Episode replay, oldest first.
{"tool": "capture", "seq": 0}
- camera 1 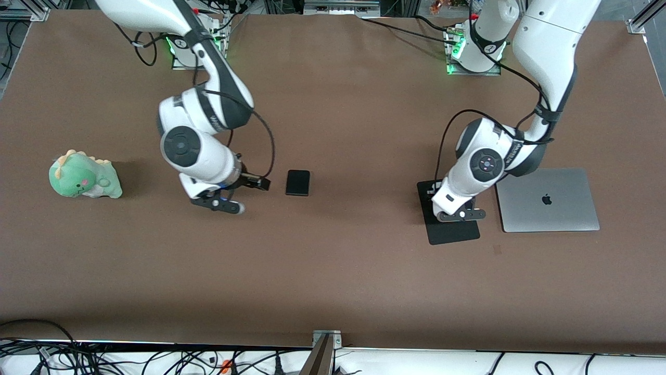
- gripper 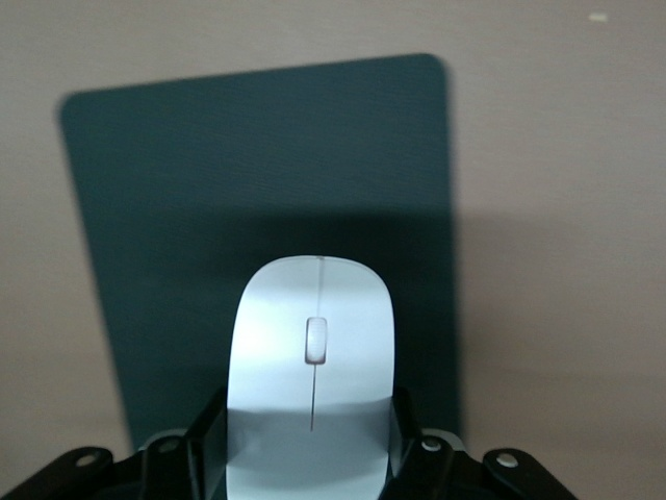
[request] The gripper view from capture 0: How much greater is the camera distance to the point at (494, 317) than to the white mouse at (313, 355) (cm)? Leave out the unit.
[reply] 4.8
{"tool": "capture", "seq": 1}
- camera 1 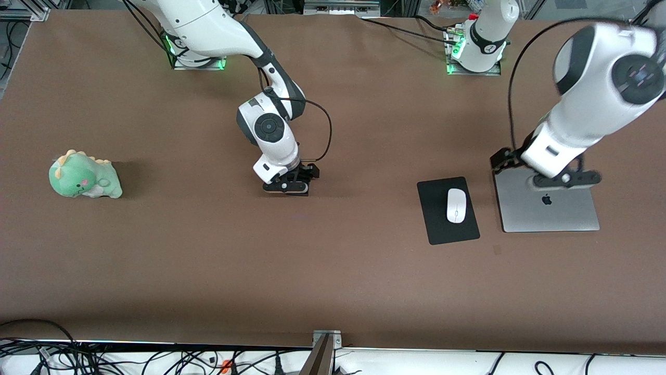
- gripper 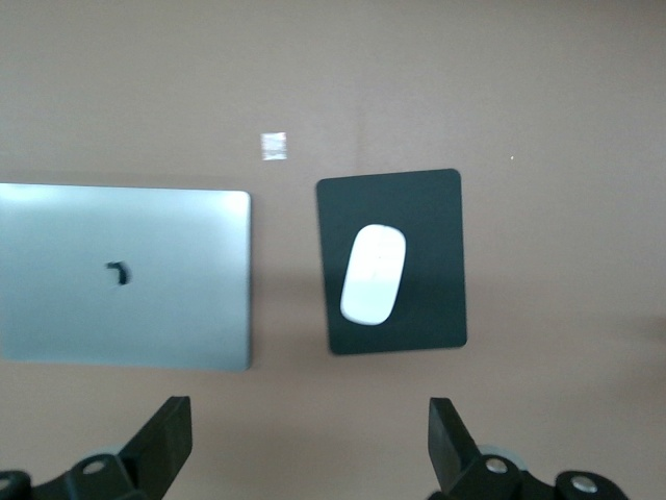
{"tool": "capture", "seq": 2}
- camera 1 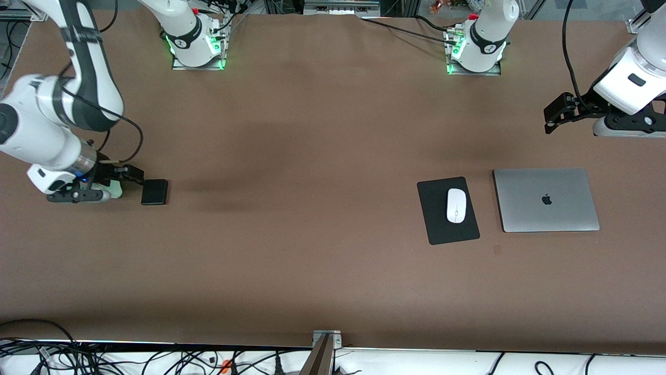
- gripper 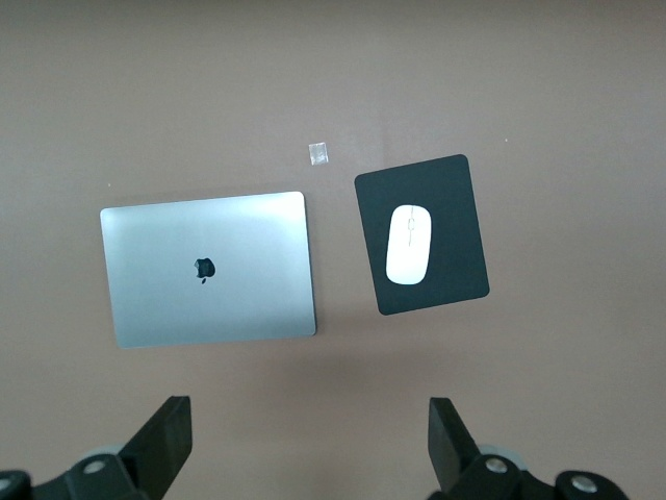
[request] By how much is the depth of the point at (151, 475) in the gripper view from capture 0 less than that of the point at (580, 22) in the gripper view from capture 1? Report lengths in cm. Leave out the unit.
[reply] 32.6
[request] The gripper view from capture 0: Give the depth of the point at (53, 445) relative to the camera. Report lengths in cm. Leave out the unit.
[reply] 20.0
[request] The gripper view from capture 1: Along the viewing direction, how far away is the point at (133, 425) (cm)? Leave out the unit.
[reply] 50.1
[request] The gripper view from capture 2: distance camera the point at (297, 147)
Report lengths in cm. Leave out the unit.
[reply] 57.7
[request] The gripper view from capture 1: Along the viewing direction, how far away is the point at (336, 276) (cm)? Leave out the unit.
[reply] 46.8
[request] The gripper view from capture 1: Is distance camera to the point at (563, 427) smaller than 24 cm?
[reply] No.
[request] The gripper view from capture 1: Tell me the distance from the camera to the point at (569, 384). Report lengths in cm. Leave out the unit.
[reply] 47.7
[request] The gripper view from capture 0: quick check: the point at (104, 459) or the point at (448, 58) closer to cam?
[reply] point at (104, 459)
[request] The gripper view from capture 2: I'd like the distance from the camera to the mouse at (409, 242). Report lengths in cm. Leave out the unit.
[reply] 58.2
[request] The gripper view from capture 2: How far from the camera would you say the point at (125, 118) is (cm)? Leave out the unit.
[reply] 58.5
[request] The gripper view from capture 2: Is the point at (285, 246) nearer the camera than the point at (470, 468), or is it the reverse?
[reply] point at (470, 468)
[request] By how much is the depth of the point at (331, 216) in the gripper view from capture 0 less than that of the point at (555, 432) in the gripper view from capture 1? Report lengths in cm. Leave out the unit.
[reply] 31.3
